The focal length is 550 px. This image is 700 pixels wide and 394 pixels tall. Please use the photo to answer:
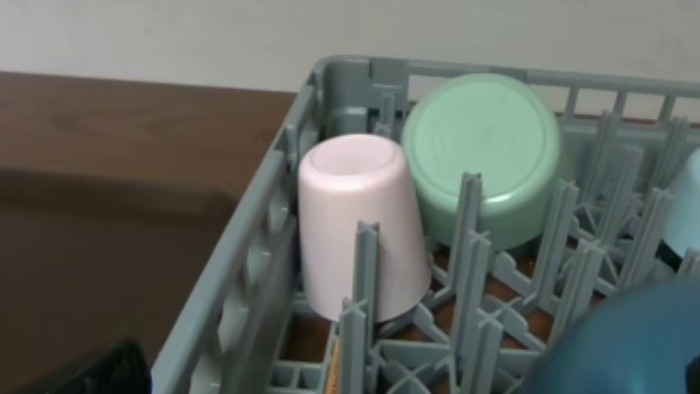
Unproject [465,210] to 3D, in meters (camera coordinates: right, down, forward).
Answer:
(0.065, 0.008, 0.303)

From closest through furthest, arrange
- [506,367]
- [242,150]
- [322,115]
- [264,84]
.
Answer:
[506,367] → [322,115] → [242,150] → [264,84]

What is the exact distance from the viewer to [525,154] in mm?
316

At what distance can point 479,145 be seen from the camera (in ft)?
1.06

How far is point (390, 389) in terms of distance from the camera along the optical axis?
0.875 feet

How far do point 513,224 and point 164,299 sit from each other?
0.21 meters

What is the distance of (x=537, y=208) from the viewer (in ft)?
1.05

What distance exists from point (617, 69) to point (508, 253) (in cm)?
32.4

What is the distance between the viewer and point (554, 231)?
305 mm

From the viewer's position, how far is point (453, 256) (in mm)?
322

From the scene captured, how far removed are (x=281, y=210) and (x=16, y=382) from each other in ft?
0.51

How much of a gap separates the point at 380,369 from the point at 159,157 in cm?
30.1

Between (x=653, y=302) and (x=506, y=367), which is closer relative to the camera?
(x=653, y=302)

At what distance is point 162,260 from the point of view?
37.6 cm

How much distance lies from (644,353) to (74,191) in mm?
405

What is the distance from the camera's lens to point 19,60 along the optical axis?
2.151 feet

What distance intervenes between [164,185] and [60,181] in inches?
3.05

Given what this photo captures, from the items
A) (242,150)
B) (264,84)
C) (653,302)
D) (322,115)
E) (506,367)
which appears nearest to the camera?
(653,302)

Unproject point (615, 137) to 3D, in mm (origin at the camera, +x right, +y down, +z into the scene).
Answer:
(219, -49, 431)

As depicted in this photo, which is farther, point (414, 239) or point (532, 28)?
point (532, 28)

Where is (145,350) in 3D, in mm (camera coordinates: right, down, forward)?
(-109, 82, 314)

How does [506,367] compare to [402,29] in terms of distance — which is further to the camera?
[402,29]

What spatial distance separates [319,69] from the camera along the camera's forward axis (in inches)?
16.05
